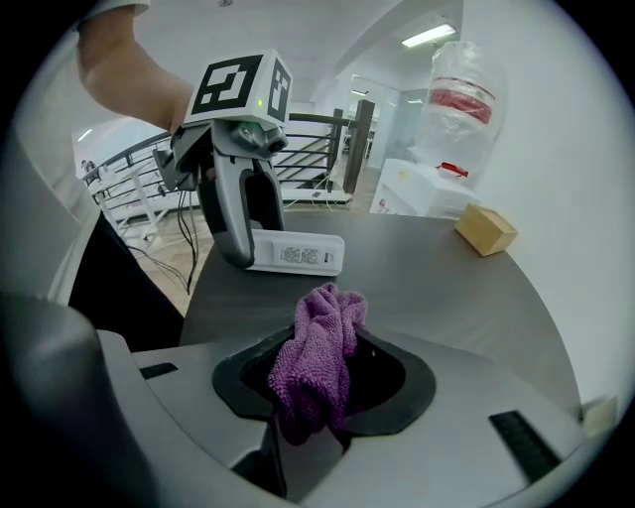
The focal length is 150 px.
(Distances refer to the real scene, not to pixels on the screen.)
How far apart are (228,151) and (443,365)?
11.54 inches

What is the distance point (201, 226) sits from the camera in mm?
1364

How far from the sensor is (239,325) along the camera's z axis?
0.131 m

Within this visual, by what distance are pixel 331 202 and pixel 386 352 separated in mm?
2037

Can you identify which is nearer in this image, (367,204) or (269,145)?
(269,145)

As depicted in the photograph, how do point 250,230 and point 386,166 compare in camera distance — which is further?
point 386,166

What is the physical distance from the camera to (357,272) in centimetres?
20.1

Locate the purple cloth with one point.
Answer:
(312, 388)

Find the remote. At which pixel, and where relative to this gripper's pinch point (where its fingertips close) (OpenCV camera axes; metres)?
(297, 254), offset (-0.024, -0.050, 0.058)

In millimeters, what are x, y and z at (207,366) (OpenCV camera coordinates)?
(-113, 111, 101)

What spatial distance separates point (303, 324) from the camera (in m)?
0.094

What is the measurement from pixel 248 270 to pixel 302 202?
1.860 m

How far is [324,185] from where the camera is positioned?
2.001m

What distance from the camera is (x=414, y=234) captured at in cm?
28.9

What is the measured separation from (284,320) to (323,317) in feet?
0.230

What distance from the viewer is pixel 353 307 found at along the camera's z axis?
0.109 metres

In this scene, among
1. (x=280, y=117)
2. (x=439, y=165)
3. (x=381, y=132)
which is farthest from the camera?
(x=381, y=132)

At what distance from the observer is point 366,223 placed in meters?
0.293

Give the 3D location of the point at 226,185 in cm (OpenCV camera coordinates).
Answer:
(-7.4, -5.1, 9.6)
